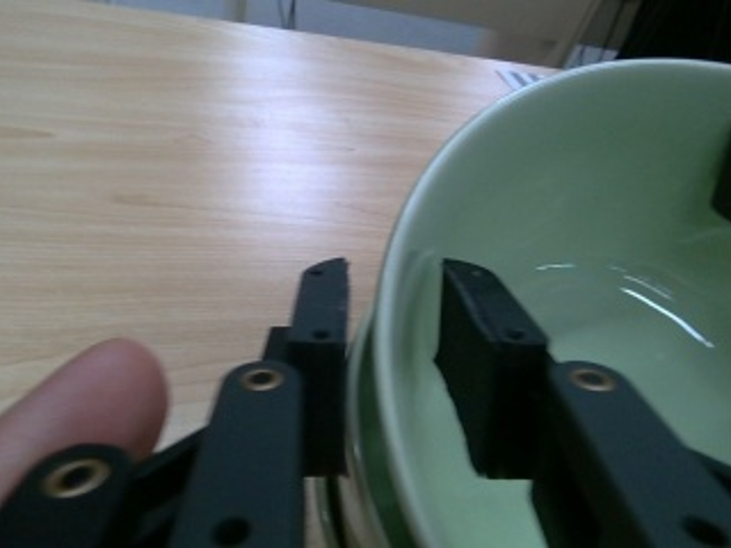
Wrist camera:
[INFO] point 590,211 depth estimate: 164 mm
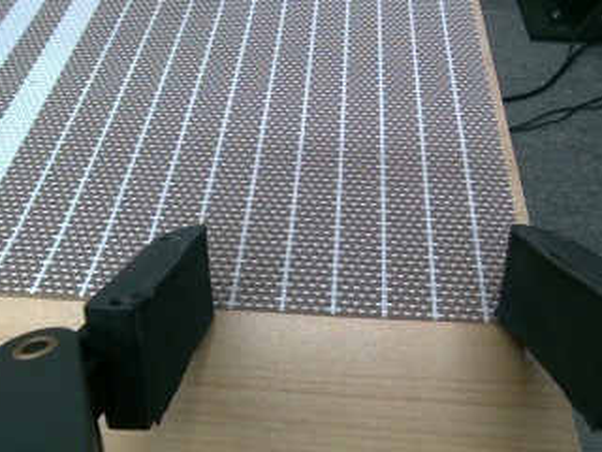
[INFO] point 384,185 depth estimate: 123 mm
